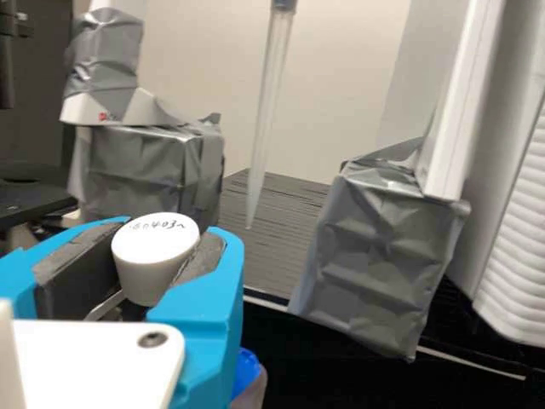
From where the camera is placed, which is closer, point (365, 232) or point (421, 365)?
point (365, 232)

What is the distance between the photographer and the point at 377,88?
721 mm

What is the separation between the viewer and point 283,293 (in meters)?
0.316

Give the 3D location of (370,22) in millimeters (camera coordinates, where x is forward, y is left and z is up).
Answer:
(705, -184, 343)

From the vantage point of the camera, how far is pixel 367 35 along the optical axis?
70.9 cm

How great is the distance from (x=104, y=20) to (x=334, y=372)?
332mm

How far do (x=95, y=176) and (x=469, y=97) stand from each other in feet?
0.946

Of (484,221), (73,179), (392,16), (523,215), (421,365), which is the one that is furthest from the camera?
(392,16)

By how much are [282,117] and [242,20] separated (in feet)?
0.699

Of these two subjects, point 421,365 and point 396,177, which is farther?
point 421,365

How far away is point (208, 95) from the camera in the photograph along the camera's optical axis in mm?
826

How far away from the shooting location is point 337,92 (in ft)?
2.433

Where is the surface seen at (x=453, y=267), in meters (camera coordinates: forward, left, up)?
(0.289, -0.140, -0.048)

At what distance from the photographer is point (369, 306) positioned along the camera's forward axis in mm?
262

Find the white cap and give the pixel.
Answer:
(155,238)

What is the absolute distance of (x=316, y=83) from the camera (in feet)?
2.467

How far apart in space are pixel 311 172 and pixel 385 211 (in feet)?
1.782

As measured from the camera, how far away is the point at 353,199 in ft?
0.807
